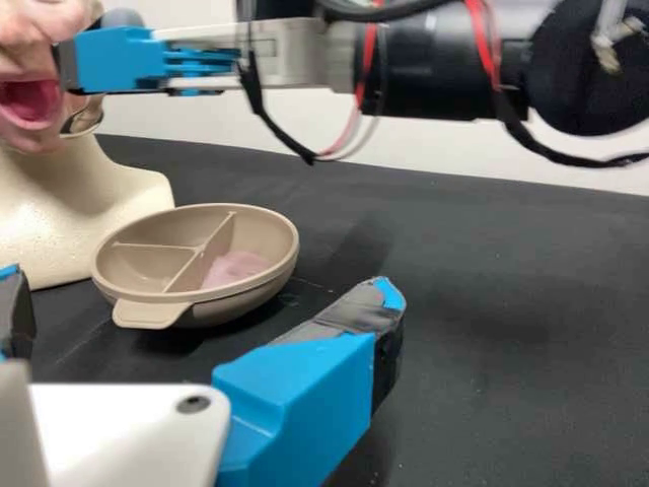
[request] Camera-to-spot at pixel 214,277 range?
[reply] 39 centimeters
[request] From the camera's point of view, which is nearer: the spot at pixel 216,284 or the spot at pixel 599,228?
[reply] the spot at pixel 216,284
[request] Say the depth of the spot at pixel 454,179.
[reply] 60 centimeters
